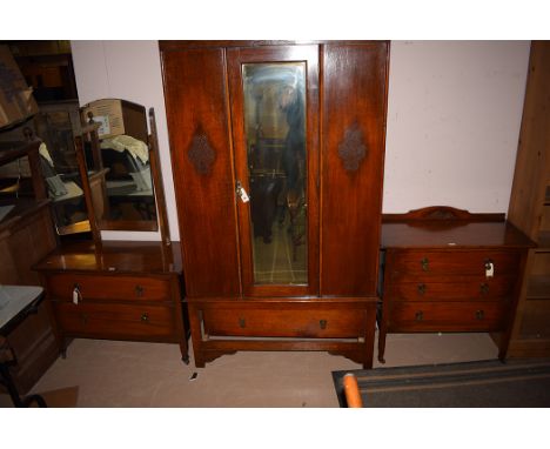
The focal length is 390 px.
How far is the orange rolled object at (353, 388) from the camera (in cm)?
79.2
